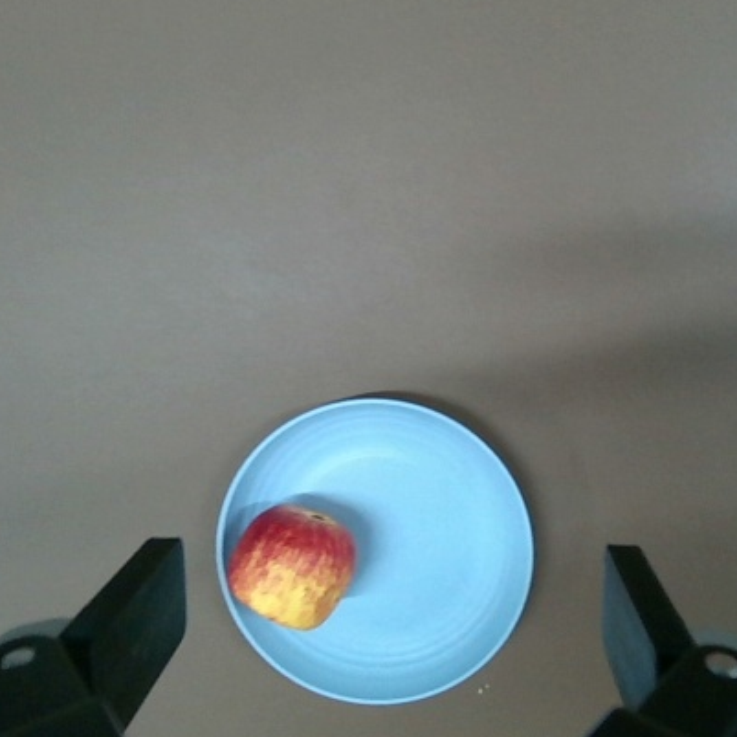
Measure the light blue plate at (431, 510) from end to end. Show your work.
True size ~ 20.0 cm
Opposite edges: (217, 550), (532, 550)
Size in pixels = 532 - 217 = 315 px
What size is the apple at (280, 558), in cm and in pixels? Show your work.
True size ~ 6.9 cm
Opposite edges: (240, 538), (345, 590)
Size in pixels = sqrt((345 - 240)**2 + (590 - 538)**2) = 117 px
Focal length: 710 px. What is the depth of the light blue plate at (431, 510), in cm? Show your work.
Distance from the camera = focal length * true size / size in pixels = 710 * 20.0 / 315 = 45.1 cm
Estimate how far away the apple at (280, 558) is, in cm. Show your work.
Distance from the camera = focal length * true size / size in pixels = 710 * 6.9 / 117 = 41.9 cm
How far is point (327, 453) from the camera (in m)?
0.460
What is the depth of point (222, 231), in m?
0.460
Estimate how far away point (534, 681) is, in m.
0.474
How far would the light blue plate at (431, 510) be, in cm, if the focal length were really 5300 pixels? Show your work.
Distance from the camera = focal length * true size / size in pixels = 5300 * 20.0 / 315 = 336.5 cm
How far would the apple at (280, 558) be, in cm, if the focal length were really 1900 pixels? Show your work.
Distance from the camera = focal length * true size / size in pixels = 1900 * 6.9 / 117 = 112.1 cm
